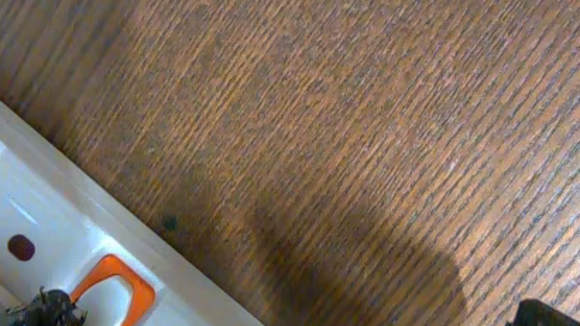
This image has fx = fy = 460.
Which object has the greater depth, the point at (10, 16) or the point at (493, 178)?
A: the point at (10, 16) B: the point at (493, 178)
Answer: A
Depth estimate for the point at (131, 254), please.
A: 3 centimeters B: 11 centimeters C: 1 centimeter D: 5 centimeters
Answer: B
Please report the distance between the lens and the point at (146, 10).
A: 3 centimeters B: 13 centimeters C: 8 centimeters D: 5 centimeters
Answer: B
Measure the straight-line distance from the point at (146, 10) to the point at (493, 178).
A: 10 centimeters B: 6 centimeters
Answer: A
